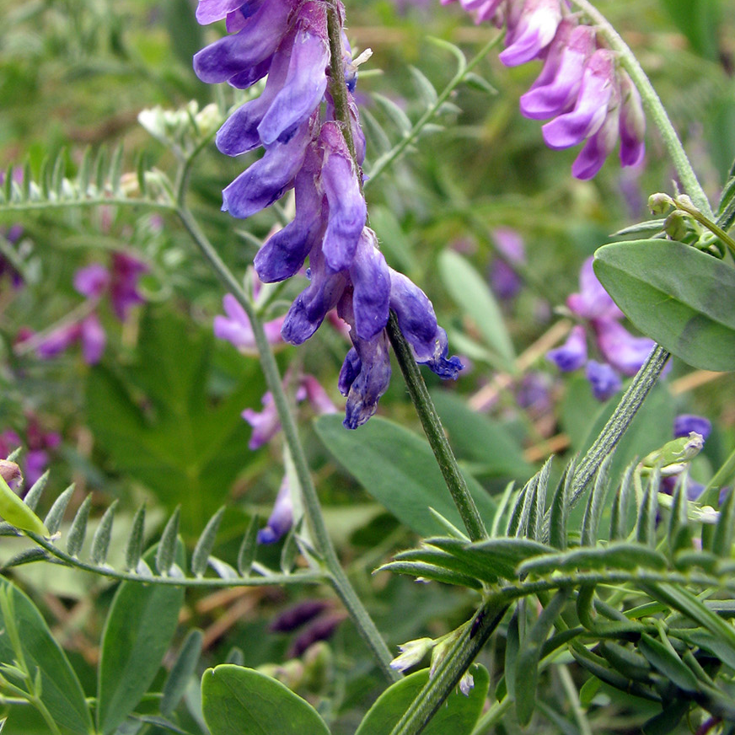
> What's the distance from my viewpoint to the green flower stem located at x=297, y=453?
About 15.7 centimetres from the camera.
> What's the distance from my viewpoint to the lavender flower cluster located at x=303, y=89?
About 12.9 centimetres from the camera.
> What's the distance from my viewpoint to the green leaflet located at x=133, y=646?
About 15.9 centimetres from the camera.
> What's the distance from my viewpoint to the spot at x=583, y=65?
About 16.2 centimetres from the camera.
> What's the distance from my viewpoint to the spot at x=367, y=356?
About 13.4 centimetres from the camera.
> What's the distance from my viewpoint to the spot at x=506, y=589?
About 13.3 centimetres from the camera.
